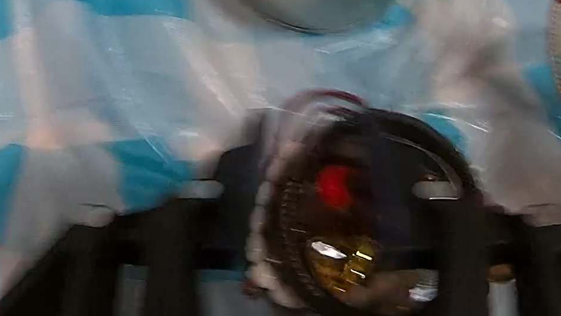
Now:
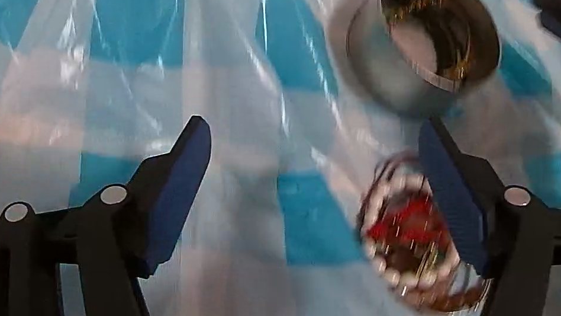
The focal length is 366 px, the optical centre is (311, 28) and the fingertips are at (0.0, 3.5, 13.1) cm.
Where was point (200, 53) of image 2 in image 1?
[22, 10]
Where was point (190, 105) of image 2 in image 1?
[20, 76]
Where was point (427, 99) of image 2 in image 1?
out of view
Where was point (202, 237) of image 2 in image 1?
[21, 240]
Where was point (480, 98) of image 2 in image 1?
out of view
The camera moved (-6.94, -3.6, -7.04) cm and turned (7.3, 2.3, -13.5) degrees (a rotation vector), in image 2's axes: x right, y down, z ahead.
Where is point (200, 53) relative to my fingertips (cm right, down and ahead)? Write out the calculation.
In image 1: (22, 10)
Lens distortion: too large to triangulate
Estimated depth ≈ 19.1 cm
Right of the camera ≈ -6.0 cm
Down from the camera ≈ 1.3 cm
From the fingertips = (right, down, depth) - fingertips = (-6.0, 1.3, 19.1) - (0.0, 3.5, 13.1) = (-6.0, -2.2, 6.0) cm
Would closing now pinch that exact spot? no
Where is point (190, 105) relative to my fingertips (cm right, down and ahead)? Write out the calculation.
In image 1: (20, 76)
Lens distortion: too large to triangulate
Estimated depth ≈ 18.5 cm
Right of the camera ≈ -6.5 cm
Down from the camera ≈ 4.1 cm
From the fingertips = (right, down, depth) - fingertips = (-6.5, 4.1, 18.5) - (0.0, 3.5, 13.1) = (-6.5, 0.6, 5.4) cm
Would closing now pinch that exact spot? no
